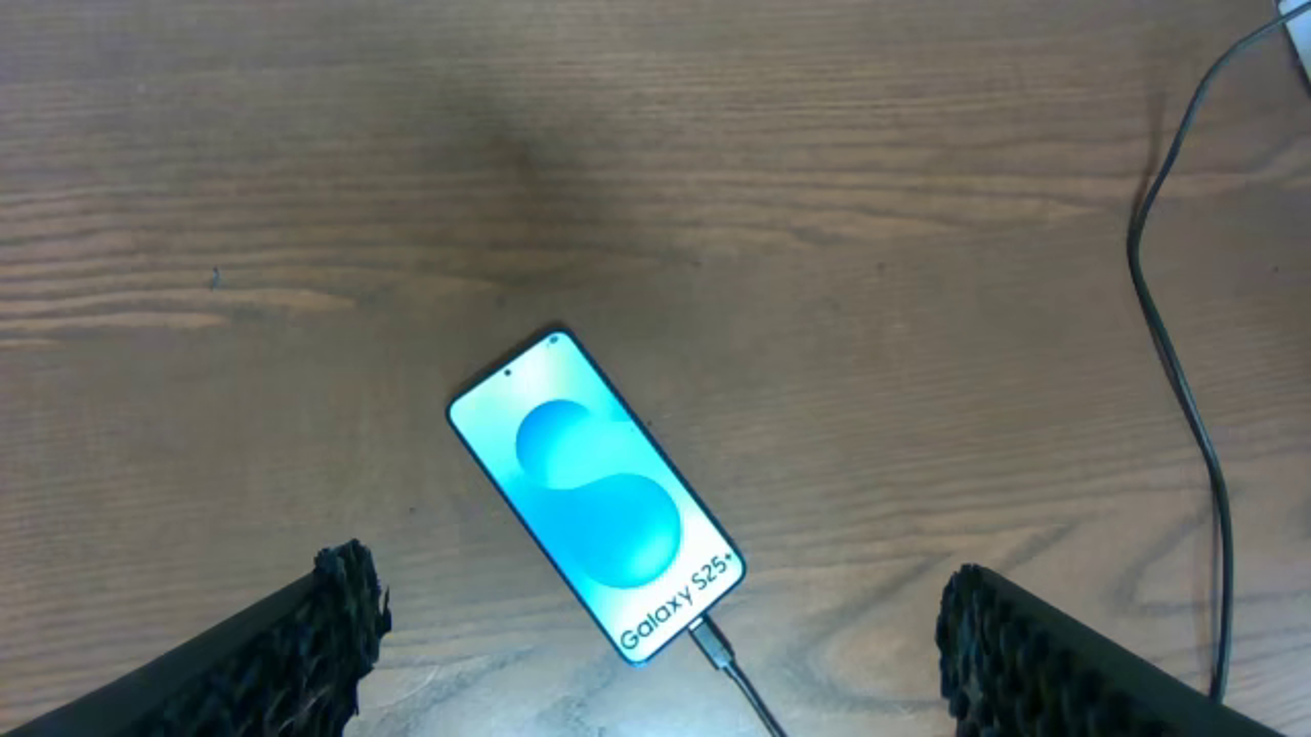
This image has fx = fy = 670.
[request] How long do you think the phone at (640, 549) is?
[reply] About 15.7 centimetres
